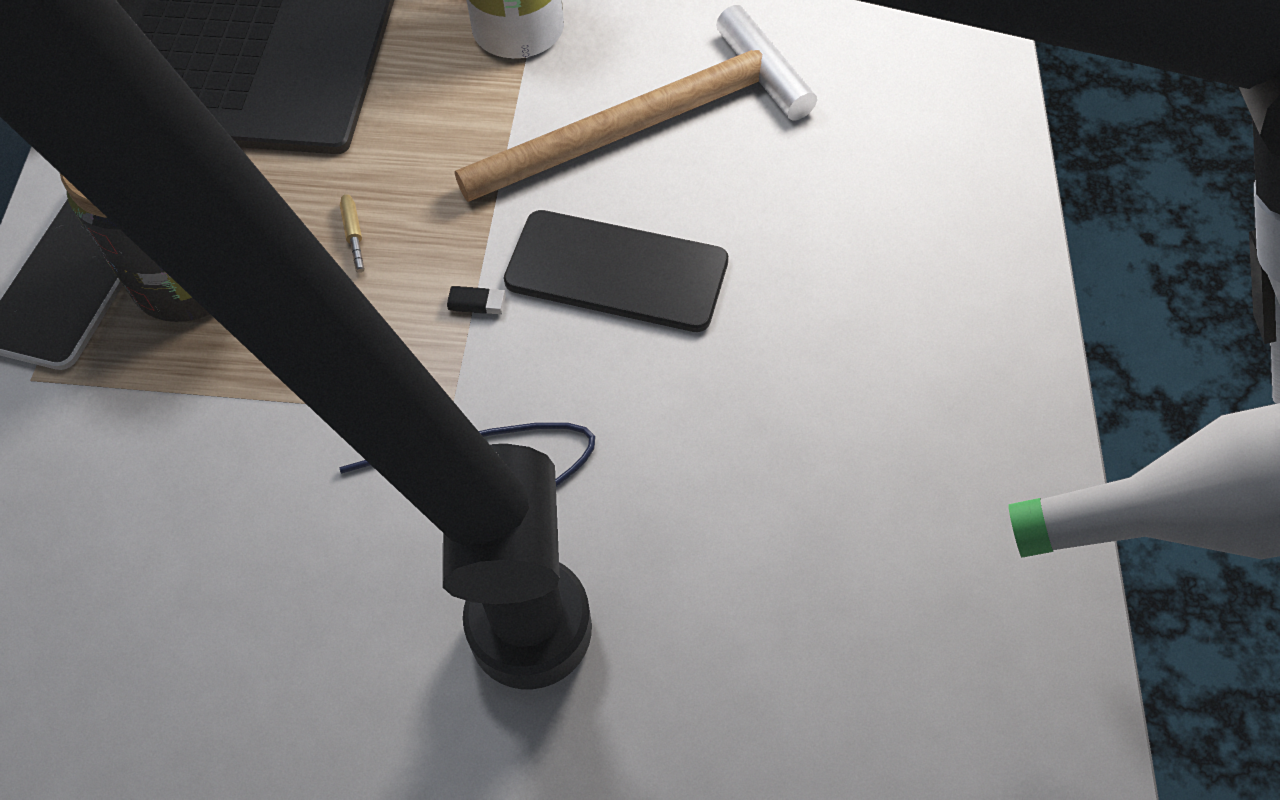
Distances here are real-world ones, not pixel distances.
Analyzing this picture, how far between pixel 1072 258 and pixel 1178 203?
22.2 centimetres

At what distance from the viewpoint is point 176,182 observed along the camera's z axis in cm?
34.3

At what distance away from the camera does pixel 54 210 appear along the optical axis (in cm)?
90.7

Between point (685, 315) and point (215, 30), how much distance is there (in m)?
0.47

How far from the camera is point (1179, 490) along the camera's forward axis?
2.010ft

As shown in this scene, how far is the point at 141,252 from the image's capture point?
77.7 cm

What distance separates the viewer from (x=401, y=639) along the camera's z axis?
732mm

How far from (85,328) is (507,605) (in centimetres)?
41.1

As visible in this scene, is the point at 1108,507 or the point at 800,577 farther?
the point at 800,577

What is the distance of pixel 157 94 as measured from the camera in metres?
0.33

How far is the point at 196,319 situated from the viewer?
0.85m

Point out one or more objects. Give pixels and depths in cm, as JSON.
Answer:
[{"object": "plug", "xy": [352, 229], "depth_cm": 87.7}]

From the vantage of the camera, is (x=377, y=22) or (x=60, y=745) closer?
(x=60, y=745)

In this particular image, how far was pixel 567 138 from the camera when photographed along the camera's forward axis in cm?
90.0

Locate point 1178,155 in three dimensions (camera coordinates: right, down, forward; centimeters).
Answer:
(90.8, -41.2, 203.2)

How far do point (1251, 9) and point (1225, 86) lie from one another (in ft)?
6.53

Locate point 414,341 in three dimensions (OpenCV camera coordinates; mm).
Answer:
(-157, -41, 840)

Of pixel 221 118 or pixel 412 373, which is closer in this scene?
pixel 412 373
